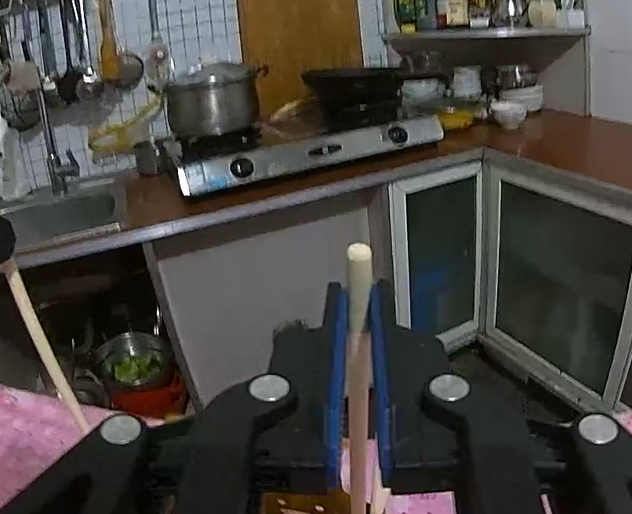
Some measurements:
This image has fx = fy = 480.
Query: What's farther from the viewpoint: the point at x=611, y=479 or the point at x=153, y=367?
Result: the point at x=153, y=367
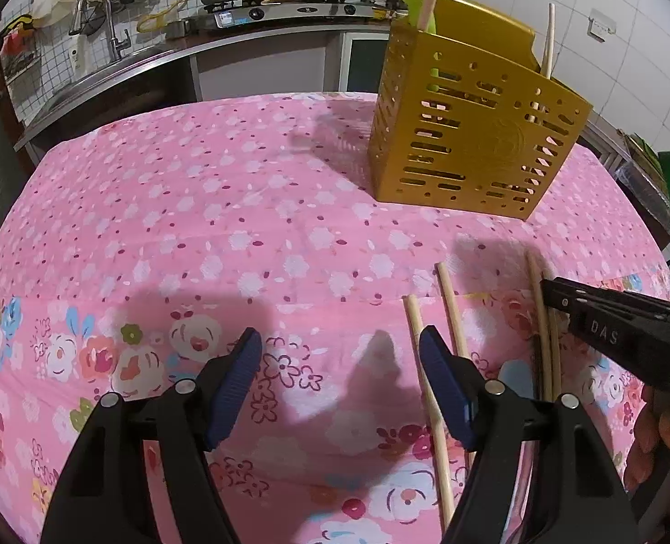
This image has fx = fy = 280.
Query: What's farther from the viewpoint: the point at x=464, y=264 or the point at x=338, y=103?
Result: the point at x=338, y=103
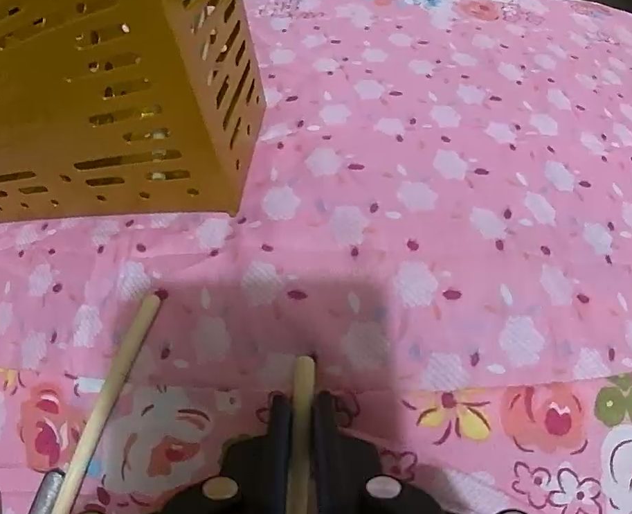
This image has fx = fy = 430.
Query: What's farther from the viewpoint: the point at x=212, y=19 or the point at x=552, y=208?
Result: the point at x=552, y=208
